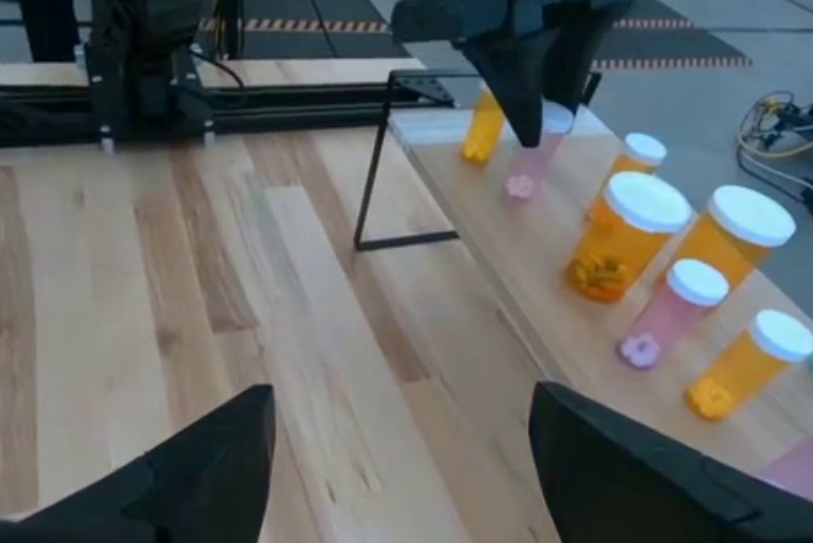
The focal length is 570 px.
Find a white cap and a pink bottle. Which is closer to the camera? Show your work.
White cap: pixel (752, 216), depth ≈ 31.4 cm
Pink bottle: pixel (695, 287), depth ≈ 27.2 cm
Compare the depths: 27.2 < 31.4
Closer to the camera: pink bottle
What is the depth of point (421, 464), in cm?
41.9
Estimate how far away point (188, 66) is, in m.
0.689
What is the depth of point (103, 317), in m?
0.462
